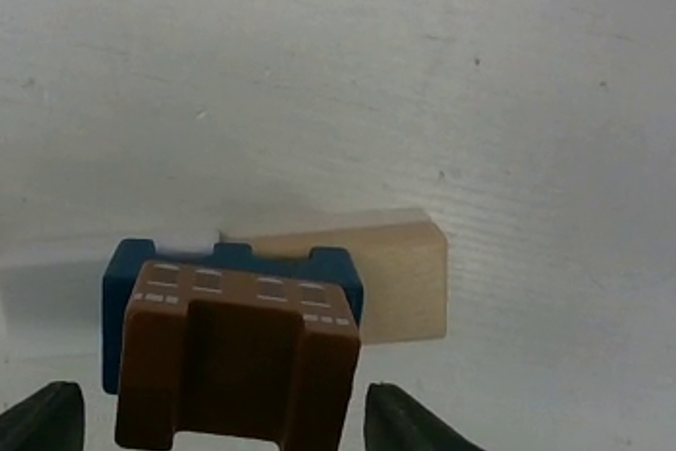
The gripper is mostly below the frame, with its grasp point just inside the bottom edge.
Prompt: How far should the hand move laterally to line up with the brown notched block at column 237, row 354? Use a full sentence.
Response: The side-to-side move that centers the gripper on the brown notched block at column 237, row 354 is 0.5cm to the right.

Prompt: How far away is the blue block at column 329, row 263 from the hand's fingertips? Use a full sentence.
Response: The separation between the fingertips and the blue block at column 329, row 263 measures 6.0cm.

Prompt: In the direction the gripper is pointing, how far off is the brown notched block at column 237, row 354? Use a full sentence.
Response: The remaining forward travel before the fingers are even with the brown notched block at column 237, row 354 is 1.0cm.

